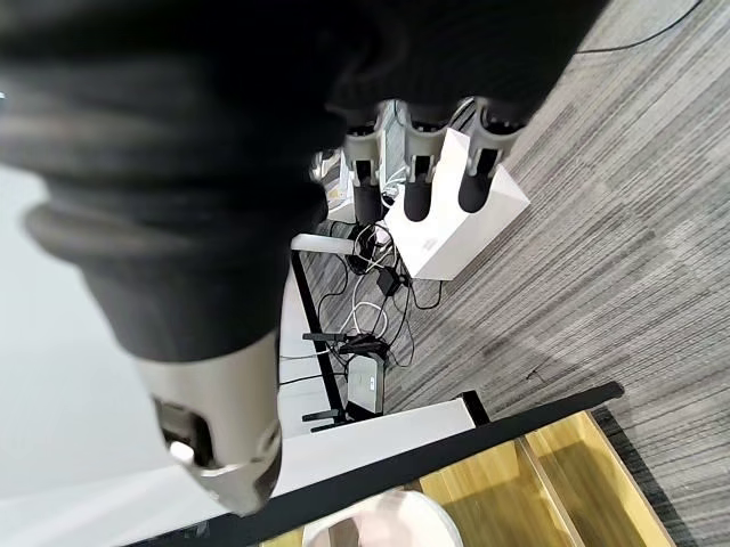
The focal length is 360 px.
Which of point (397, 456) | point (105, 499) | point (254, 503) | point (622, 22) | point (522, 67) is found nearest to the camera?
point (522, 67)

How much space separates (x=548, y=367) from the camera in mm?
689

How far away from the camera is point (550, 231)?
0.691m

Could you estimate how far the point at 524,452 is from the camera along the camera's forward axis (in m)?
0.430

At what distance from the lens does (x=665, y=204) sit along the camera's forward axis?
0.542 meters

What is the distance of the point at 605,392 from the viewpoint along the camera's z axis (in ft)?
1.795

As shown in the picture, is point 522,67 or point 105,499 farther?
point 105,499

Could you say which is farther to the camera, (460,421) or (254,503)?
(460,421)

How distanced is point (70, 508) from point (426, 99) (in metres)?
0.547

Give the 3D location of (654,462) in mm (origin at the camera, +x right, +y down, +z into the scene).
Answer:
(472, 259, 544)

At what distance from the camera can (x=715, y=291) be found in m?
0.491

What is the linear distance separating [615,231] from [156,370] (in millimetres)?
730

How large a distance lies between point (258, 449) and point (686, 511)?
724 mm

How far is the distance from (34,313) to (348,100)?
54.42 inches

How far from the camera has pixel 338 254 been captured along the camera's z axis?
1.338 metres

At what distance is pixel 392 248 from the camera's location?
1053mm

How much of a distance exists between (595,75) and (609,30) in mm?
75

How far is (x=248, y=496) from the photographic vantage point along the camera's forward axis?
0.289 feet

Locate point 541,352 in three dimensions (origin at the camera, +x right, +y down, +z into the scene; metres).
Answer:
(0.381, 0.117, 0.701)

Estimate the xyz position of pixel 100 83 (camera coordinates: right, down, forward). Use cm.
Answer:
(-2.7, -2.3, 4.0)

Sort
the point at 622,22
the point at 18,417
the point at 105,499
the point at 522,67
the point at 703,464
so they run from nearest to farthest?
1. the point at 522,67
2. the point at 105,499
3. the point at 703,464
4. the point at 622,22
5. the point at 18,417

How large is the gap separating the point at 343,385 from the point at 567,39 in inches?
48.48
